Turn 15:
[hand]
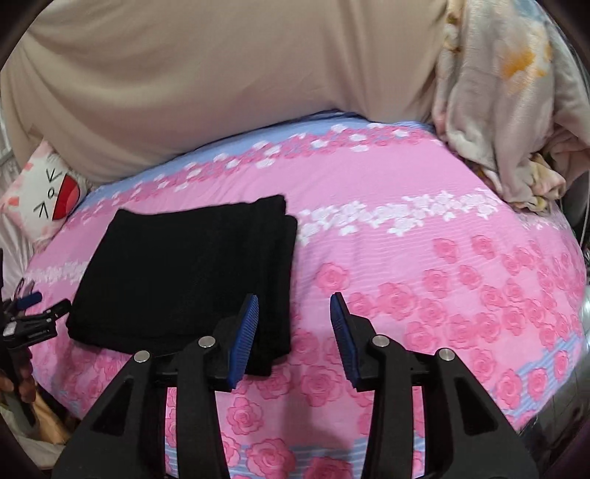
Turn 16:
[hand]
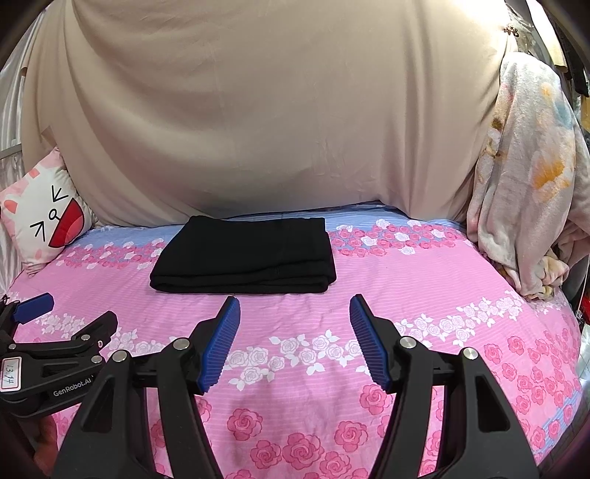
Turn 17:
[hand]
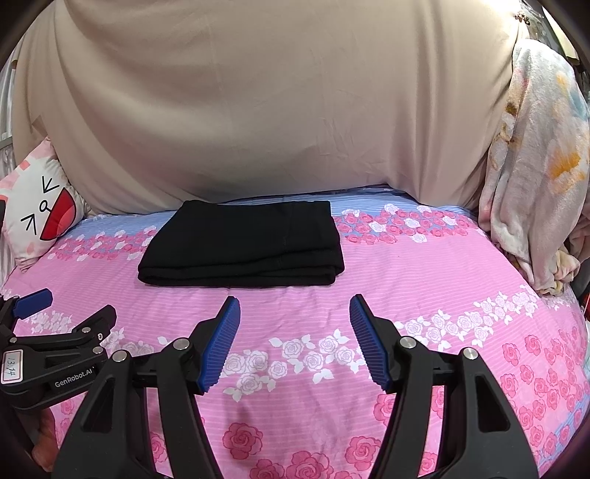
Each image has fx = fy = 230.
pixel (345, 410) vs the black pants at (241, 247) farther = the black pants at (241, 247)
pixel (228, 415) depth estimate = 15.9 centimeters
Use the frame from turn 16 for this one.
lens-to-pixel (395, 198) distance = 54.5 centimeters
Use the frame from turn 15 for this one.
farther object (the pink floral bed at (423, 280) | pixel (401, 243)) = pixel (401, 243)
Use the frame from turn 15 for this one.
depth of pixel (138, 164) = 57.4 centimeters
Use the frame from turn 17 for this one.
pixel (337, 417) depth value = 15.8 centimeters
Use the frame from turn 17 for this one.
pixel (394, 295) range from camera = 28.5 centimeters
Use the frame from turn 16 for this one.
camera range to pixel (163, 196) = 51.8 centimeters
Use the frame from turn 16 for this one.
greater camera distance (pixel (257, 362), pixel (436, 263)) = pixel (436, 263)
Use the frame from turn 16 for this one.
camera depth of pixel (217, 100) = 36.2 centimeters
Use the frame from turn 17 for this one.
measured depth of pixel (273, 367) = 20.8 centimeters
